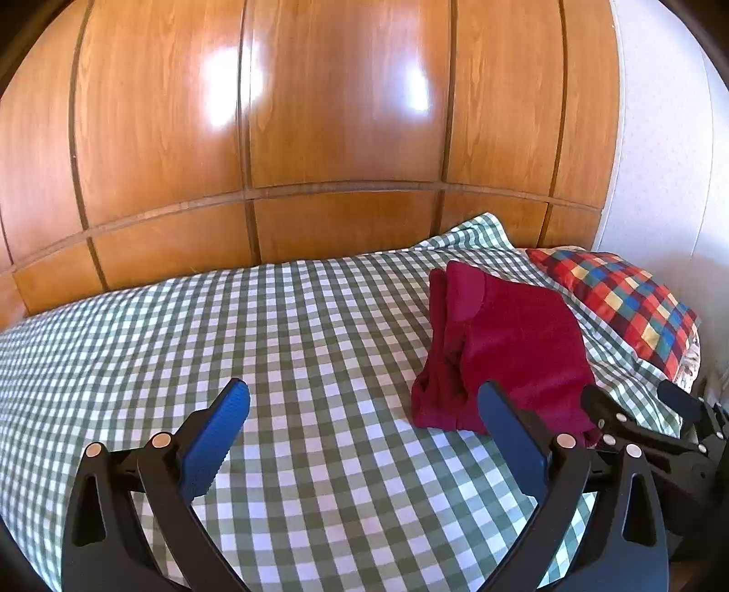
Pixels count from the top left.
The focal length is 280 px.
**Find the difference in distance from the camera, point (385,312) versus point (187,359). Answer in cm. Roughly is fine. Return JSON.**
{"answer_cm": 10}

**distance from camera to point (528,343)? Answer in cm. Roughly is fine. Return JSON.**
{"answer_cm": 25}

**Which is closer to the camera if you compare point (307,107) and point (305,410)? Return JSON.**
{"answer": "point (305,410)"}

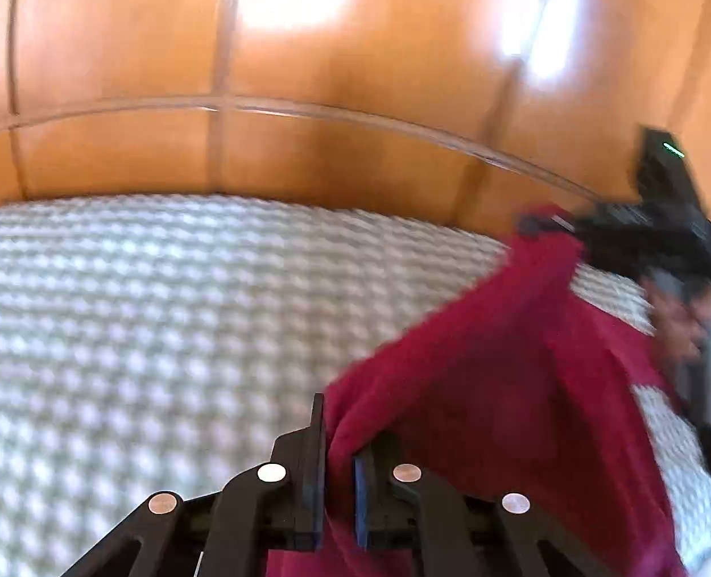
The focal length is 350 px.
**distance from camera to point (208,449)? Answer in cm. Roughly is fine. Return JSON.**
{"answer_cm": 22}

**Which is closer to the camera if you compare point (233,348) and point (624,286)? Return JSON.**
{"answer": "point (233,348)"}

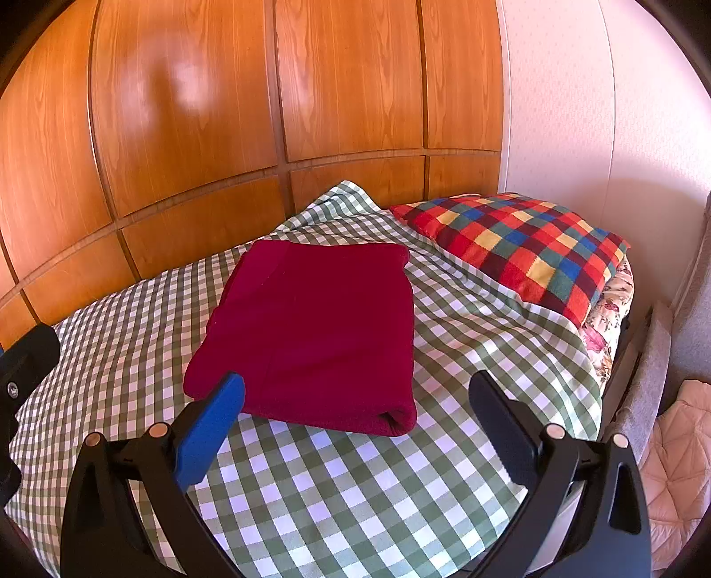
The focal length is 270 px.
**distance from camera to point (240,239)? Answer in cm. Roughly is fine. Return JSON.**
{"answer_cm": 59}

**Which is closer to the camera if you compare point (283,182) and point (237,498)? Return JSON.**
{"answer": "point (237,498)"}

